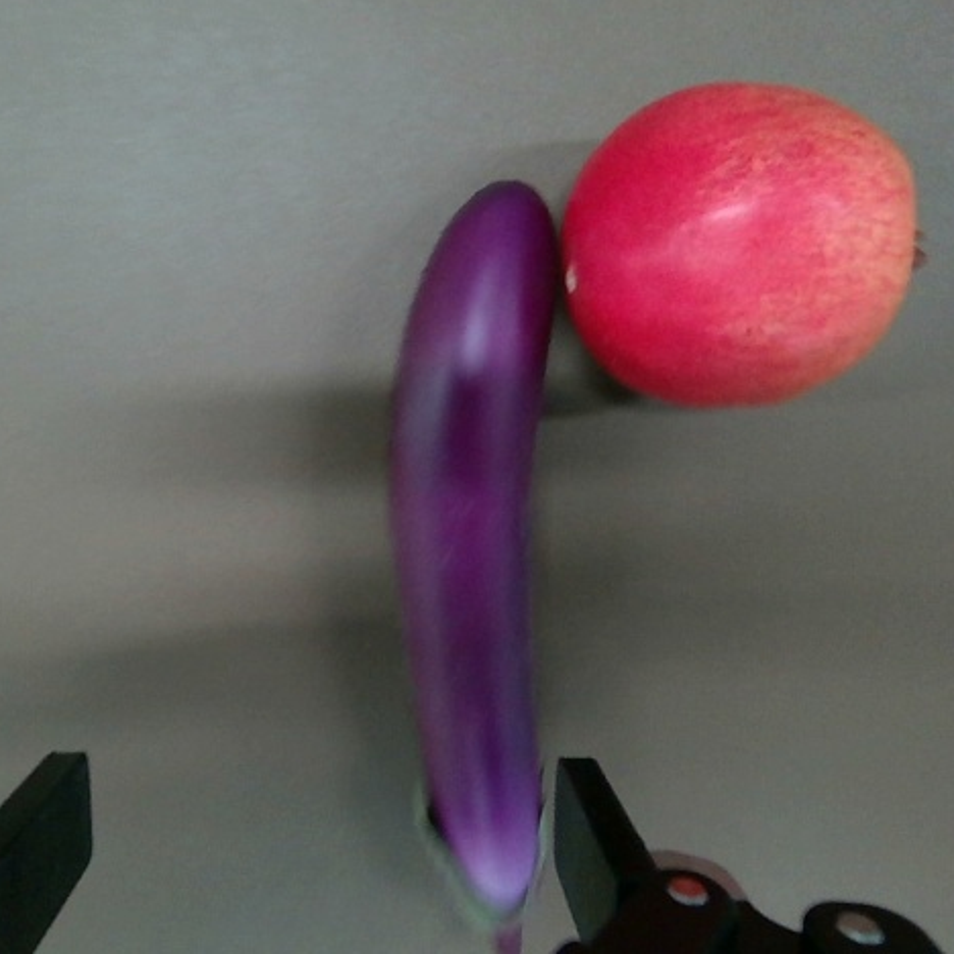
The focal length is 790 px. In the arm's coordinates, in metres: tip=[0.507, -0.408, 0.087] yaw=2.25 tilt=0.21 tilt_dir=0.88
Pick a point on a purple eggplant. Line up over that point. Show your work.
Purple eggplant: at (471, 378)
Where the gripper would land: (329, 585)
Error right in the image ≈ 0.039 m
Error up in the image ≈ 0.071 m
Image right, in the arm's axes = (cos(yaw), sin(yaw)) = (cos(2.25), sin(2.25)) = (-0.628, 0.778)
Image up, in the arm's axes = (-sin(yaw), cos(yaw)) = (-0.778, -0.628)
Move = error right × image right + error up × image up = 0.039 × (-0.628, 0.778) + 0.071 × (-0.778, -0.628) = (-0.080, -0.014) m
Target = tip + move = (0.507, -0.408) + (-0.080, -0.014) = (0.427, -0.422) m
Length of the move = √((-0.080)² + (-0.014)²) = 0.081 m
Lined up to begin with (within 0.02 m)? 0.081 ≥ 0.02, so no
